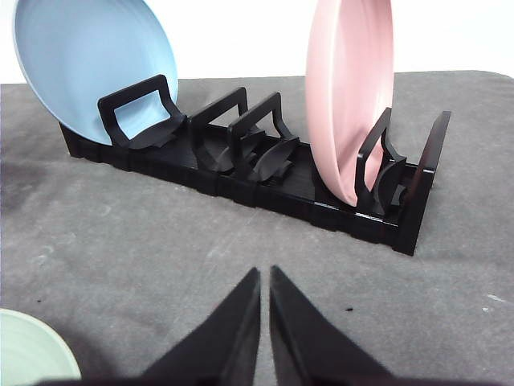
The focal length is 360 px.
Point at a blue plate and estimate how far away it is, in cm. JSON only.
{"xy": [92, 65], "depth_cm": 42.2}
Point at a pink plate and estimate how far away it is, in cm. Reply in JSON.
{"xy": [350, 92], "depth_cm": 34.5}
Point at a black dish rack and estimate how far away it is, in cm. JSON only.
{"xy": [265, 172], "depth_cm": 36.5}
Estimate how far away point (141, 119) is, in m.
0.453
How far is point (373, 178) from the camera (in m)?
0.342
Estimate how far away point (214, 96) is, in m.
0.607
